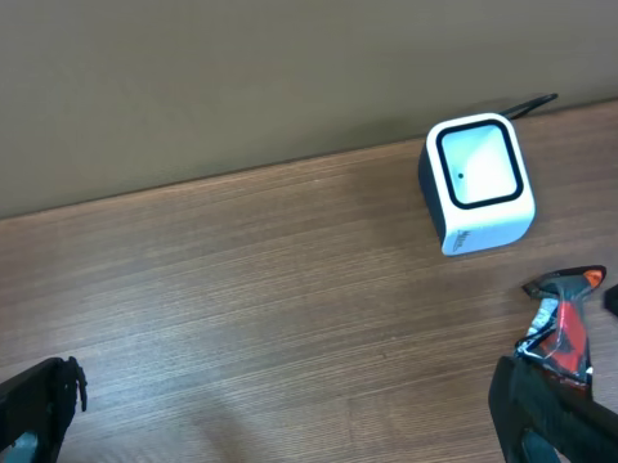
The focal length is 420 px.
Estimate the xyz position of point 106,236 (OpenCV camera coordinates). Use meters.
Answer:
(-0.254, 0.006, 0.506)

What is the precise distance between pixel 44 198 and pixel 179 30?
311 mm

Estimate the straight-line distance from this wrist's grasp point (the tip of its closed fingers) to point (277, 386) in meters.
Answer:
0.346

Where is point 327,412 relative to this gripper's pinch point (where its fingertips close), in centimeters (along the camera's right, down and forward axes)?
(2.5, 14.1, 30.9)

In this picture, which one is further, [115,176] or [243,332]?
[115,176]

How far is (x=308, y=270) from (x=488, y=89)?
0.297 metres

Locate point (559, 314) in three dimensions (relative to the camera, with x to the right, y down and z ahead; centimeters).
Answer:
(23.1, 7.7, 39.8)

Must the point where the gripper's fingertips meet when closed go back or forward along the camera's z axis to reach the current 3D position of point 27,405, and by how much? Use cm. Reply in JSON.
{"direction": "back", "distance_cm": 1.9}

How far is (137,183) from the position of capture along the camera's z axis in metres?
0.527

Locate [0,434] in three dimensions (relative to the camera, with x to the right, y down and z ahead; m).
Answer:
(-0.054, 0.035, 0.069)

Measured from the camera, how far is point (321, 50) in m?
0.405

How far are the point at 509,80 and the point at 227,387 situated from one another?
0.460 meters

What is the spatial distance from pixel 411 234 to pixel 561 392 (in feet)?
1.343

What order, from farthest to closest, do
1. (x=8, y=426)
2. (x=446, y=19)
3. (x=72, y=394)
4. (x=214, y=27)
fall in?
(x=446, y=19)
(x=214, y=27)
(x=72, y=394)
(x=8, y=426)

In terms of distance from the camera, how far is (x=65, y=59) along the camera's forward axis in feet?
1.168

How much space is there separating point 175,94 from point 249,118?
0.086 meters

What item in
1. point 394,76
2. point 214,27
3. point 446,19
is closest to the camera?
point 214,27

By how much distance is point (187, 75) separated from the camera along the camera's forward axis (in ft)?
1.310

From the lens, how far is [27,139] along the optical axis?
42.7 centimetres

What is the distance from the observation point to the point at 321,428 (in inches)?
15.68

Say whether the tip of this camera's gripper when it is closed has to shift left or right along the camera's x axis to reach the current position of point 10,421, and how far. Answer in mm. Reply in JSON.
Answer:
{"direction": "left", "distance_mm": 47}

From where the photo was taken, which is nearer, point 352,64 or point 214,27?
point 214,27

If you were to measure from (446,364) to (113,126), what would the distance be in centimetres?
42.2

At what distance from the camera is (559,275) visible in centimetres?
43.3

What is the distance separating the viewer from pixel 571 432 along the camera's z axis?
7.2 centimetres

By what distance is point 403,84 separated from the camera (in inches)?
18.33
